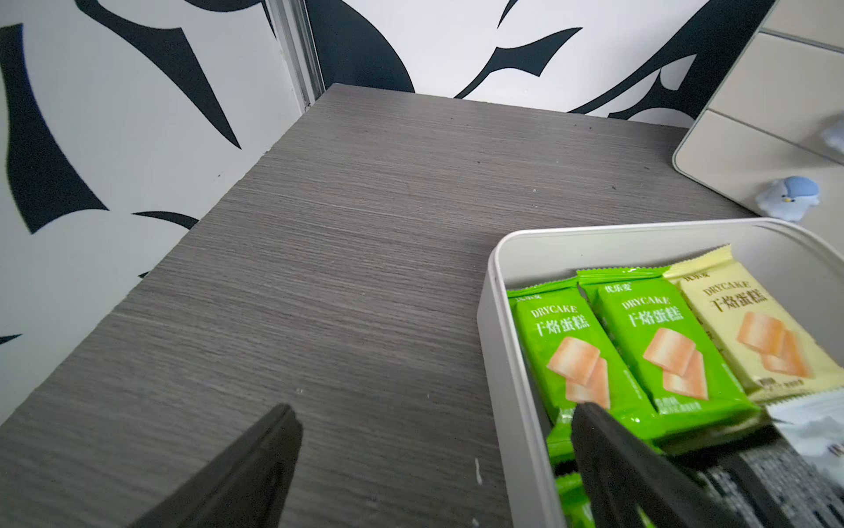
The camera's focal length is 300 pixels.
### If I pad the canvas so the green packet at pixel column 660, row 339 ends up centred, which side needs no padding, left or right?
left

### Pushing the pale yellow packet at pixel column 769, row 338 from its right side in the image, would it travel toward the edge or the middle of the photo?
the middle

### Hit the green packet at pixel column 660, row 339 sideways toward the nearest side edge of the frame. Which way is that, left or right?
right

